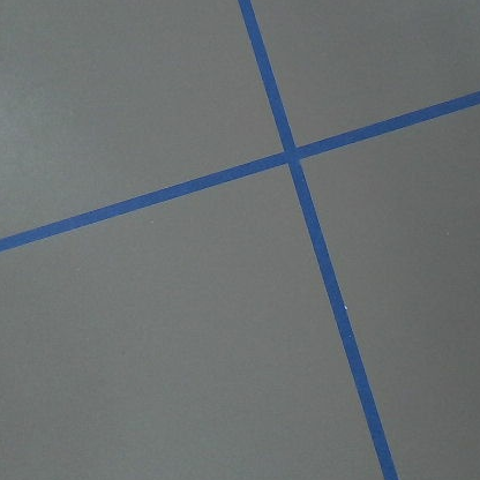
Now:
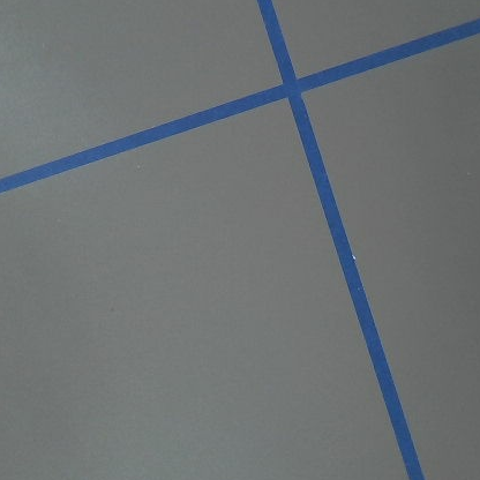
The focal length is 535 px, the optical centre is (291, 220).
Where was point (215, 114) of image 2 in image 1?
[222, 177]
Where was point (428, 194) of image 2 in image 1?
[412, 251]
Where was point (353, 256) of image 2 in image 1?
[345, 306]
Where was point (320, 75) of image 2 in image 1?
[316, 144]
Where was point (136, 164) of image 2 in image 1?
[150, 220]
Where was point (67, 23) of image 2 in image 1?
[93, 95]
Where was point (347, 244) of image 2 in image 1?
[340, 295]
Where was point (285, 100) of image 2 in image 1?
[285, 166]
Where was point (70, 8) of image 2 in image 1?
[97, 82]
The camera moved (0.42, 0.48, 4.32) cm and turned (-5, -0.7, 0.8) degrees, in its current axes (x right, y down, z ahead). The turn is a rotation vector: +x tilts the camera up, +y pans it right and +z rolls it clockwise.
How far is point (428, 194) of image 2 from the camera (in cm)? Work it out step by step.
Same point in image 1: (412, 251)
Lens distortion: small
Without the rotation = (412, 251) rotated by (5, 0.7, -0.8) degrees = (419, 203)
Shift in x = 419 - 428 = -9 px, too small to triangulate
Depth by eye ≈ 37.6 cm
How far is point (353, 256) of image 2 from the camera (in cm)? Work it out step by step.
Same point in image 1: (345, 306)
Lens distortion: small
Without the rotation = (345, 306) rotated by (5, 0.7, -0.8) degrees = (352, 258)
Shift in y = 258 - 256 = 2 px, too small to triangulate
Depth by eye ≈ 37.9 cm
